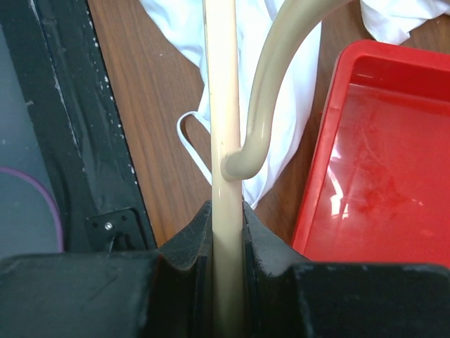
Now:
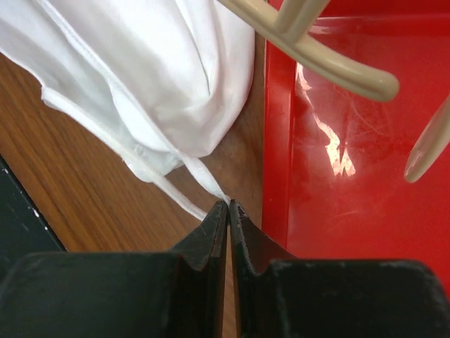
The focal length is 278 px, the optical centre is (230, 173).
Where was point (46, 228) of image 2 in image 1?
[135, 182]
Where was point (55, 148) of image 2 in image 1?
[161, 128]
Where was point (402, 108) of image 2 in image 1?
[396, 149]
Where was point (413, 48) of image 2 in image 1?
[408, 114]
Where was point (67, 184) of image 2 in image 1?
[162, 154]
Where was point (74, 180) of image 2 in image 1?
[168, 153]
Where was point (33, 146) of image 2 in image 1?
[147, 123]
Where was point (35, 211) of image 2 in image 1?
[132, 168]
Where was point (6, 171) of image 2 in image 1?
[122, 136]
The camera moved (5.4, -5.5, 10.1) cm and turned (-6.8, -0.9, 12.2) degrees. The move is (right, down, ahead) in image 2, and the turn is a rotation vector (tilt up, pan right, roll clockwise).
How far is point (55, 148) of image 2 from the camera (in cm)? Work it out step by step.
In image 1: (161, 128)
Lens distortion: small
With the camera's turn undone = (161, 128) rotated by (6.8, 0.9, -12.2) degrees = (152, 109)
Parallax in x = 152 − 55 = 97 px
Pixels from centre = 152 − 230 = -78 px
Depth = (focal length × move right − pixels from centre × move ahead) / parallax = (278 × 5.4 − (-78) × 10.1) / 97 = (1501.2 − (-787.8)) / 97 = 2289 / 97 = 23.6 cm
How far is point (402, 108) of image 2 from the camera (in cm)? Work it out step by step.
In image 1: (396, 149)
Lens distortion: small
With the camera's turn undone = (396, 149) rotated by (6.8, 0.9, -12.2) degrees = (394, 79)
Parallax in y = 79 − 108 = -29 px
Pixels from centre = 79 − 173 = -94 px
Depth = (focal length × move down − pixels from centre × move ahead) / parallax = (278 × (-5.5) − (-94) × 10.1) / (-29) = (-1529 − (-949.4)) / (-29) = -579.6 / (-29) = 20.0 cm
